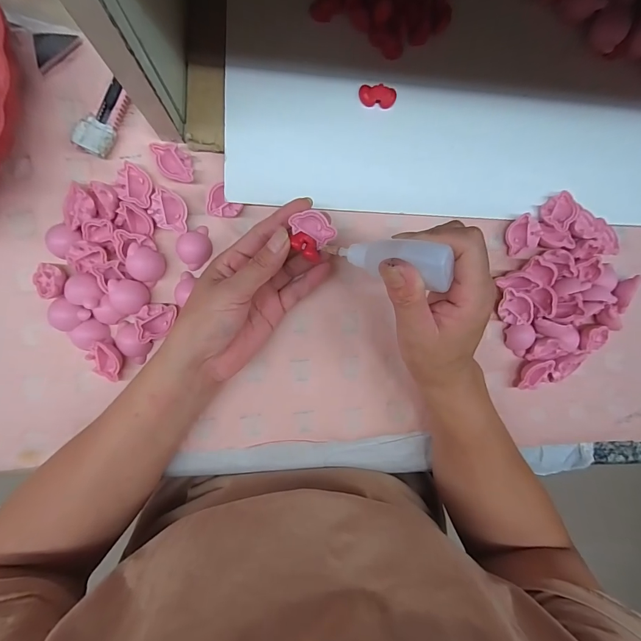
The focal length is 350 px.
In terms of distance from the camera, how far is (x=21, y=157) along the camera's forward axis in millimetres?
286

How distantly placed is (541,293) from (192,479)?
0.385m

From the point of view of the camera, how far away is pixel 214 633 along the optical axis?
0.181 m

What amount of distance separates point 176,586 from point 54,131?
1.152 feet

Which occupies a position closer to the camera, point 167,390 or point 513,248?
point 167,390

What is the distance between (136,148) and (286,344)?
0.695 ft

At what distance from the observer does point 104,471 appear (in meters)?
0.251

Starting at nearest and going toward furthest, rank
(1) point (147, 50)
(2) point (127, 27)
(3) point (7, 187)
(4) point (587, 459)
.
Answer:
1. (2) point (127, 27)
2. (1) point (147, 50)
3. (3) point (7, 187)
4. (4) point (587, 459)

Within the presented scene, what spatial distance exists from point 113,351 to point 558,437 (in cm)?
41.8

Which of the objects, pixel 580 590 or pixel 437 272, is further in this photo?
pixel 580 590

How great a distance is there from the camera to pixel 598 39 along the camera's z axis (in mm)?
319

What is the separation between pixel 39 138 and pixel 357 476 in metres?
0.396

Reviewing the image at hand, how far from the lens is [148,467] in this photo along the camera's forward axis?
0.266 m

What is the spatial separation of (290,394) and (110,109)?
278mm

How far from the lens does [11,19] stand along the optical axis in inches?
10.82

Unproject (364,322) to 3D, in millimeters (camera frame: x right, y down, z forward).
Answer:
(39, 1, 320)

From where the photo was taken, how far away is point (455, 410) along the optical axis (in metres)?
0.260

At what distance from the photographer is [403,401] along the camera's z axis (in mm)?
331

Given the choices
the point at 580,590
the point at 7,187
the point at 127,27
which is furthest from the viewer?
the point at 7,187

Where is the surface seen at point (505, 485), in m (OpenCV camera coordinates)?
(0.152, 0.136, 0.291)

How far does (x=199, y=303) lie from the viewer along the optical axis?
0.807ft

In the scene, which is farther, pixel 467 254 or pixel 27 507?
pixel 27 507

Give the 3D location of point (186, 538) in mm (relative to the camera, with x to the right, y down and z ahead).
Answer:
(-88, 144, 232)
